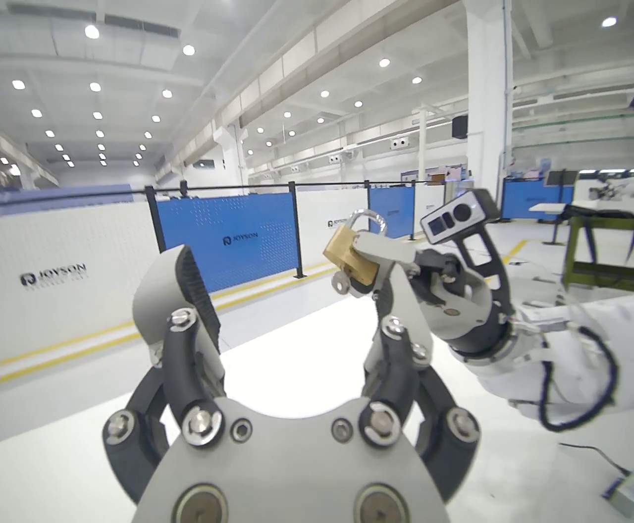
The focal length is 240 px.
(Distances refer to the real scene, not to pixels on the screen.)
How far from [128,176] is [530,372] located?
11508 mm

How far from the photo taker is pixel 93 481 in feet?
1.012

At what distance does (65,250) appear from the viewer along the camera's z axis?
1.567 metres

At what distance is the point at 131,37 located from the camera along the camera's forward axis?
19.224ft

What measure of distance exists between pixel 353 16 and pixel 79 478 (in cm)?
929.9

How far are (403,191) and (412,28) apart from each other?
5524 mm

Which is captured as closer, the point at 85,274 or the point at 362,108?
the point at 85,274

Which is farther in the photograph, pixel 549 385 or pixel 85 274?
pixel 85 274

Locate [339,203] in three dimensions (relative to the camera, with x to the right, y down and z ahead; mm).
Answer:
(523, -831, 3220)

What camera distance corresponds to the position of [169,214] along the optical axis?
195.6 centimetres

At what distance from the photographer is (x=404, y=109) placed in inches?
310.95

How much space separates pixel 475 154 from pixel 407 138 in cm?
255.0

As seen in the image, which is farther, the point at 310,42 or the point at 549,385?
the point at 310,42

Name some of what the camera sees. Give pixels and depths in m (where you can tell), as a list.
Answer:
- padlock (346, 252): 0.187 m
- shackle (366, 222)
- table (297, 355): 0.578 m
- key (340, 284)

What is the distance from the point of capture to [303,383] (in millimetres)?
492

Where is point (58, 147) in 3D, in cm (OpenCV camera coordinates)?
(-820.8, -395.9, 735.2)

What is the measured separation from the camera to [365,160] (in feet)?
27.254

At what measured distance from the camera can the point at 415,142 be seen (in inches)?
287.08
